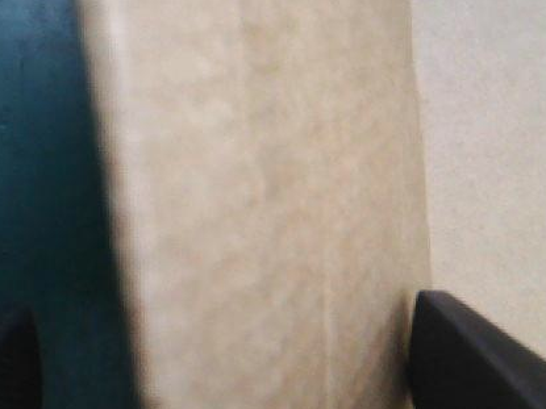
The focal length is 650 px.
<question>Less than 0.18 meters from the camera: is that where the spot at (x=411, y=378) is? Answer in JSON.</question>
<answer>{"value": true}</answer>
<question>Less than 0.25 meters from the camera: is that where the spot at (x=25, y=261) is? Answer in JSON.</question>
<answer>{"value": true}</answer>
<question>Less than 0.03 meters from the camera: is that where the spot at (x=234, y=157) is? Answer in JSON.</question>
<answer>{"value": false}</answer>
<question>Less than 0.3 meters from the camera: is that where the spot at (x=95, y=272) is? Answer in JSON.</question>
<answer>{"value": true}</answer>
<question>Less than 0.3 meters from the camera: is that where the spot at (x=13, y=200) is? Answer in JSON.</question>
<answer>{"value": true}</answer>
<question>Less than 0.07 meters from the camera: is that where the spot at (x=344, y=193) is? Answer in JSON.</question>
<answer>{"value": false}</answer>
